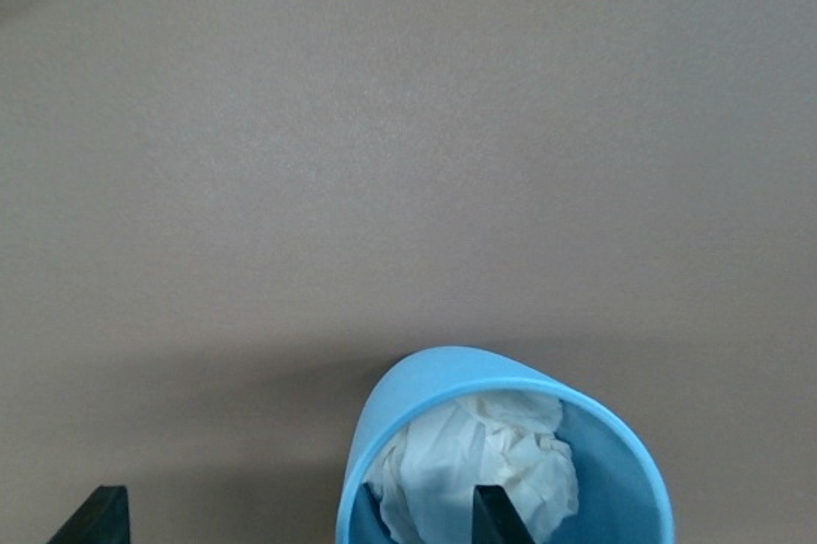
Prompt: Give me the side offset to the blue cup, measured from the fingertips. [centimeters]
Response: 8.6 centimetres right.

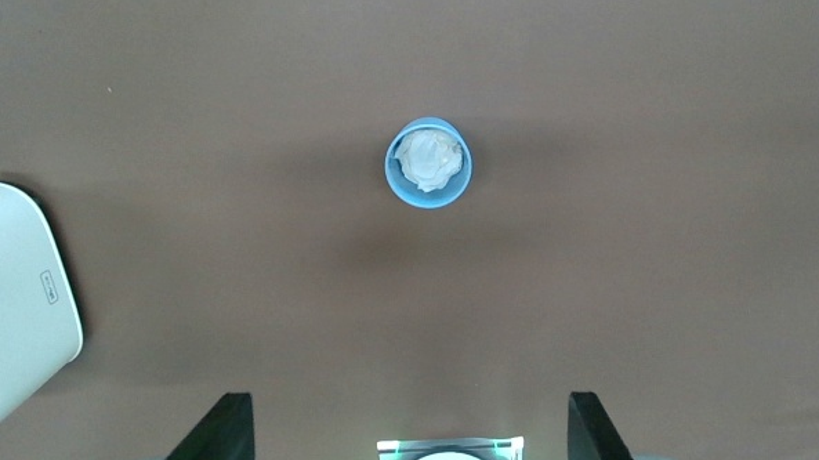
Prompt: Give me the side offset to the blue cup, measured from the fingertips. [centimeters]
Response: 3.2 centimetres left.

